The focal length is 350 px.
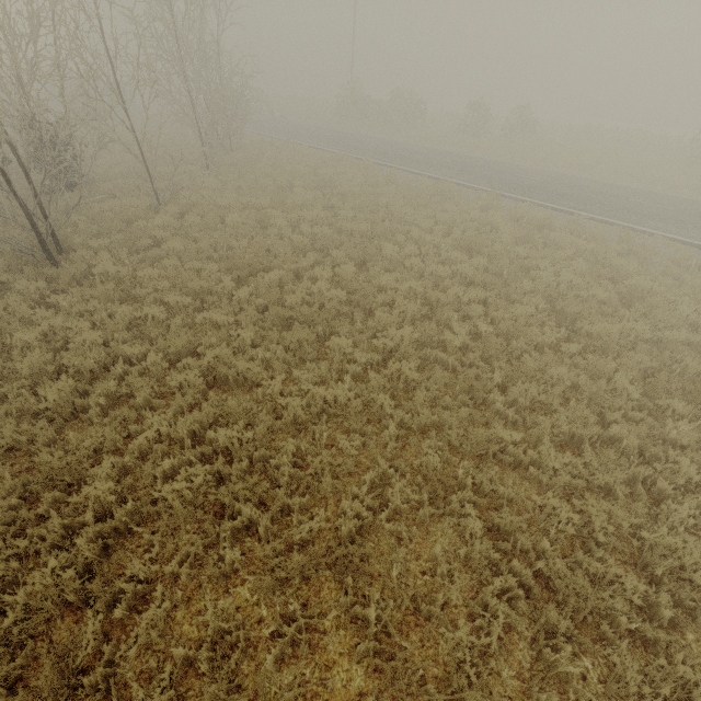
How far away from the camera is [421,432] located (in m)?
6.00

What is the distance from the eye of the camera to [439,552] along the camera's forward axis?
4.55 m

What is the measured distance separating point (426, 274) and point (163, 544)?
339 inches

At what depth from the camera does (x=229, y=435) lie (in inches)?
203

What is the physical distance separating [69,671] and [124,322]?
590 centimetres

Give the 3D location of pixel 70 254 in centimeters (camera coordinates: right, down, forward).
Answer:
(-815, -279, 1020)

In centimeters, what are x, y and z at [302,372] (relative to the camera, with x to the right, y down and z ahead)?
(-91, 43, 672)

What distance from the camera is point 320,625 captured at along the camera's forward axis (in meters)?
3.91

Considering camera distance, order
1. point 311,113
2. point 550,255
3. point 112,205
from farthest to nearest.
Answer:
point 311,113, point 112,205, point 550,255

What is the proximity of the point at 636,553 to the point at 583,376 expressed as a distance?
338 centimetres

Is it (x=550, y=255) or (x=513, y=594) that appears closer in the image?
(x=513, y=594)

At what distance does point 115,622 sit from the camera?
3.87 metres

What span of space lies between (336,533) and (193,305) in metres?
6.32

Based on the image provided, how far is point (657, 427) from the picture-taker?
19.8ft

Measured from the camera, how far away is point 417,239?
11.2 metres

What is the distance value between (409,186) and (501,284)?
34.5 feet

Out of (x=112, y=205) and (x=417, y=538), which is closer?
(x=417, y=538)

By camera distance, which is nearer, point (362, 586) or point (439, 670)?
point (439, 670)

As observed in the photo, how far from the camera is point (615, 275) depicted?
10414 millimetres

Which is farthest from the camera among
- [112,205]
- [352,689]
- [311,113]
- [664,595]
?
[311,113]

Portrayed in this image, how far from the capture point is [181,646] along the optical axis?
3732 millimetres

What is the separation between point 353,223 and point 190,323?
22.1 ft
